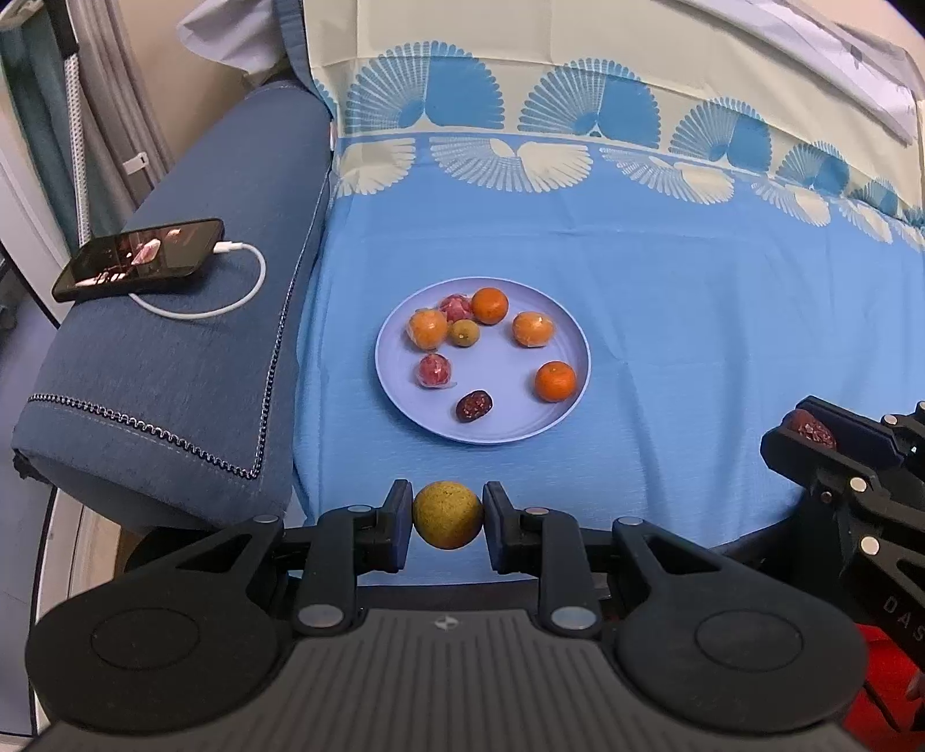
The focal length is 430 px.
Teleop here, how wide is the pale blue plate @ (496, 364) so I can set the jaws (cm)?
about 19.9 centimeters

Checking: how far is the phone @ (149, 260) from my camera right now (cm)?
about 26.5 centimeters

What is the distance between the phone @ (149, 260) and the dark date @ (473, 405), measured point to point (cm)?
about 29.7 centimeters

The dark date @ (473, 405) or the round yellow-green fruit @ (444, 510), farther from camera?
the dark date

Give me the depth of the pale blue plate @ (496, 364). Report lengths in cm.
about 40.8 centimeters

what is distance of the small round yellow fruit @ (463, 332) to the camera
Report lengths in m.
about 0.409 meters

